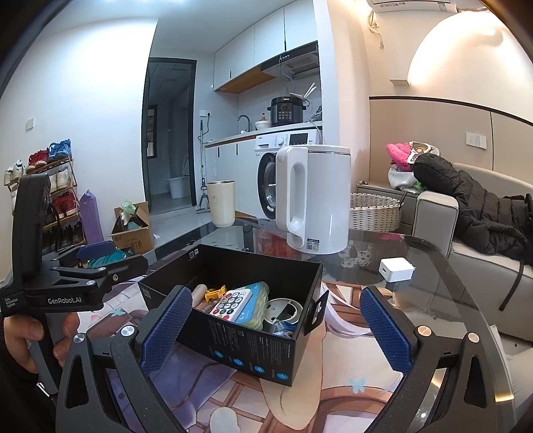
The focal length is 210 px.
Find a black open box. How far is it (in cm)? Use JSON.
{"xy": [253, 353], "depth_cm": 14.4}
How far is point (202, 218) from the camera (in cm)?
223.7
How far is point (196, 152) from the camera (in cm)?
233.0
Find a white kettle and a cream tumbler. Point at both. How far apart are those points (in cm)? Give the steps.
White kettle: pixel (316, 200), depth ≈ 39.1 cm
Cream tumbler: pixel (222, 203), depth ≈ 55.5 cm
Gap in the image plane ≈ 22.9 cm
Depth gap = 55.5 − 39.1 = 16.4 cm
Straight-line distance = √(gap in the image plane² + depth gap²) = √(22.9² + 16.4²) = 28.2 cm
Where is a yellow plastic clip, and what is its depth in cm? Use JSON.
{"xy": [215, 293], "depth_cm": 23.2}
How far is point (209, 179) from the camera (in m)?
2.470
